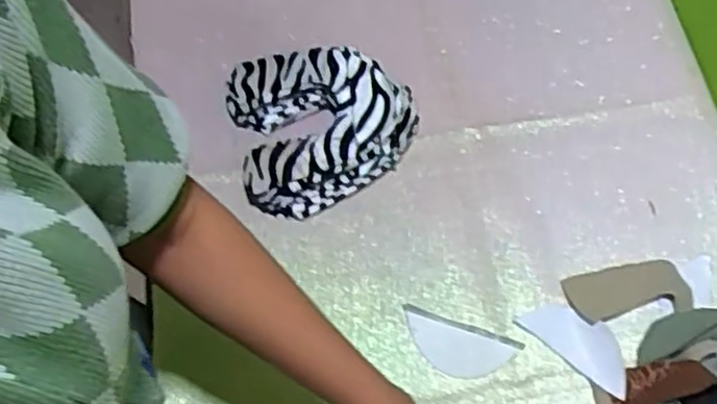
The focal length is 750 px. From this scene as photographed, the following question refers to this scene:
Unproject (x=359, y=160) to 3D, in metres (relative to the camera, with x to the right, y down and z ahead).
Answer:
(0.001, -0.040, 0.734)

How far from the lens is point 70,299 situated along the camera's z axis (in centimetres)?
29.0

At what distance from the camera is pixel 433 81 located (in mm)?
814

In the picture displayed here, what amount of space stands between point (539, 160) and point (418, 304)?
0.203 m

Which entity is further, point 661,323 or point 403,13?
point 403,13

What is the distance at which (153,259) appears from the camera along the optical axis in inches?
18.15

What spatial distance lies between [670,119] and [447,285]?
31.3 centimetres

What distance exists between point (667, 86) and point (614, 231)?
0.626 ft

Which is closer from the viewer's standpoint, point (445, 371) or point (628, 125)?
point (445, 371)

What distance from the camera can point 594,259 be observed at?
73.2 cm

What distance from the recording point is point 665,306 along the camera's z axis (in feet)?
2.325

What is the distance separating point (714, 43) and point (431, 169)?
13.76 inches

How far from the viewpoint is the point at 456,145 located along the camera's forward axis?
30.79 inches

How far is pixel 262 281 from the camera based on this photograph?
46.9 centimetres

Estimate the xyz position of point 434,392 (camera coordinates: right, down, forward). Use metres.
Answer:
(0.068, 0.172, 0.682)

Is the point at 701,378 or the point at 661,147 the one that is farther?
the point at 661,147

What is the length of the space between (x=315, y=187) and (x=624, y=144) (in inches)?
12.94

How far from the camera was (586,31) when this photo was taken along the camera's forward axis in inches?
33.65

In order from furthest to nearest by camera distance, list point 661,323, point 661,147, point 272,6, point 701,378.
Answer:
point 272,6 → point 661,147 → point 661,323 → point 701,378

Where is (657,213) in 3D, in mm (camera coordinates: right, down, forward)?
(298, 12, 752)

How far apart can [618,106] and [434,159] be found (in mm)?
212

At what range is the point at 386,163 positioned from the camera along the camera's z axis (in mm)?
754

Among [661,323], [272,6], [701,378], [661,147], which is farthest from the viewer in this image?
[272,6]
